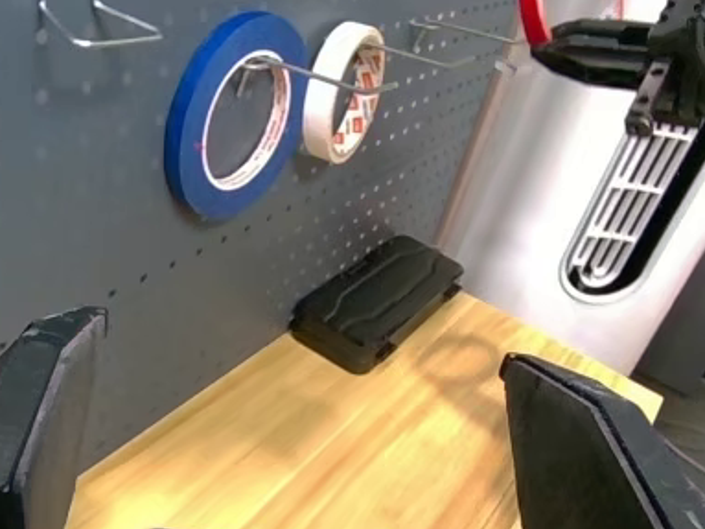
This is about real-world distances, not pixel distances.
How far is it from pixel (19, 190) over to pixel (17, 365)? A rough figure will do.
22 cm
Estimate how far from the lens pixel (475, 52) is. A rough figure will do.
73 cm
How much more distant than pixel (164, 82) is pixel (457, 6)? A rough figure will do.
30 cm
